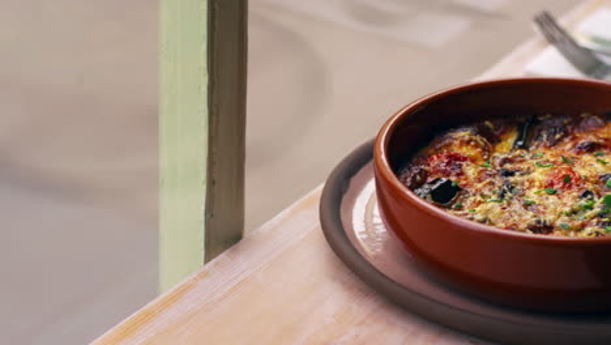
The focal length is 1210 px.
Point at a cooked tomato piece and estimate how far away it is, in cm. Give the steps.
Position in the image: (447, 164)
Opposite edges: (428, 165), (468, 158)
Apparent size = sqrt((468 - 428)^2 + (165 - 158)^2) = 41 px
True size ≈ 1.9 cm
Distance = focal length * true size / apparent size = 1210 * 1.9 / 41 = 56.1 cm
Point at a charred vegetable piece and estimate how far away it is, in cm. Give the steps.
Position in the image: (439, 191)
Opposite edges: (414, 191), (461, 190)
Apparent size = sqrt((461 - 414)^2 + (191 - 190)^2) = 47 px
True size ≈ 2.2 cm
Distance = focal length * true size / apparent size = 1210 * 2.2 / 47 = 56.6 cm
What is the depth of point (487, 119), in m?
0.625
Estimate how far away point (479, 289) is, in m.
0.534
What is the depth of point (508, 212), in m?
0.544
